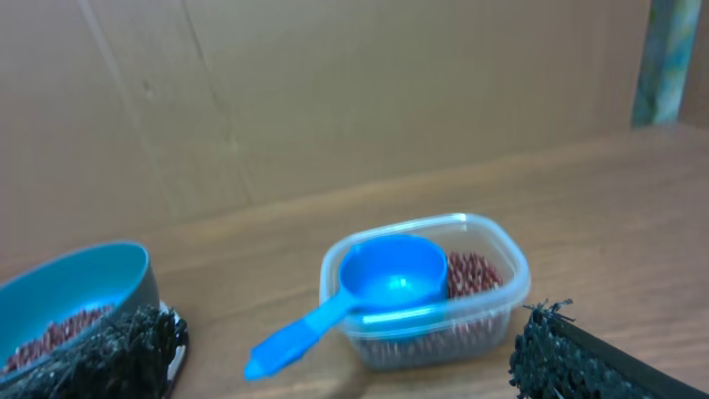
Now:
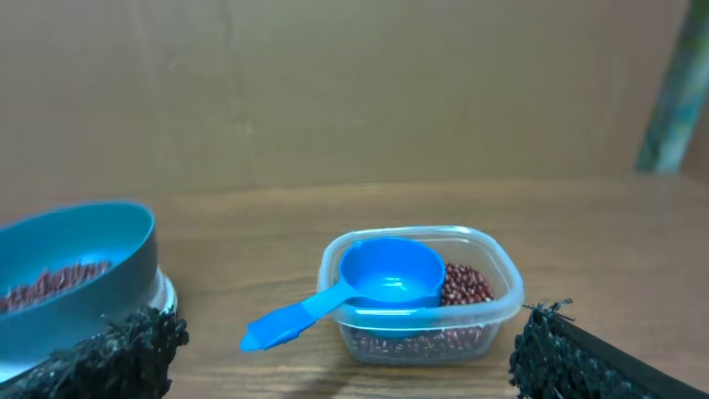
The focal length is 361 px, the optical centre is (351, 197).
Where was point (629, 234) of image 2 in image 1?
[636, 193]
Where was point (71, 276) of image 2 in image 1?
[76, 324]
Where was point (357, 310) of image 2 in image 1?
[363, 318]
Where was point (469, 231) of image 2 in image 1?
[468, 217]
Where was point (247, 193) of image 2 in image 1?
[245, 211]
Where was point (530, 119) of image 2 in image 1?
[517, 92]
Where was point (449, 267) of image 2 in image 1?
[453, 257]
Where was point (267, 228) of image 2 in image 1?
[268, 244]
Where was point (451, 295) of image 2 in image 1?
[458, 285]
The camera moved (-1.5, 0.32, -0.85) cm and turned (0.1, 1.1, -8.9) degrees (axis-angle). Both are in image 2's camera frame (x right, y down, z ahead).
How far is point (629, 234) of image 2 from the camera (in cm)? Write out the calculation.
Match in image 1: (636, 193)
Lens distortion: small
With the camera's turn undone = (636, 193) rotated by (-0.1, -1.1, 8.9) degrees = (622, 237)
Disparity in x = 622 − 629 = -7 px, too small to triangulate
Depth ≈ 44.5 cm
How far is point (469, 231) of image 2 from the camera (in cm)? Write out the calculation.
Match in image 1: (468, 217)
Lens distortion: small
With the camera's turn undone = (468, 217) rotated by (-0.1, -1.1, 8.9) degrees = (456, 235)
Disparity in x = 456 − 469 = -13 px
Pixels from centre = 456 − 351 = 105 px
Depth = (focal length × move right − pixels from centre × move ahead) ÷ disparity = (361 × (-1.5) − 105 × (-0.85)) ÷ (-13) = (-541.5 − (-89.25)) ÷ (-13) = -452.25 ÷ (-13) = 34.8 cm
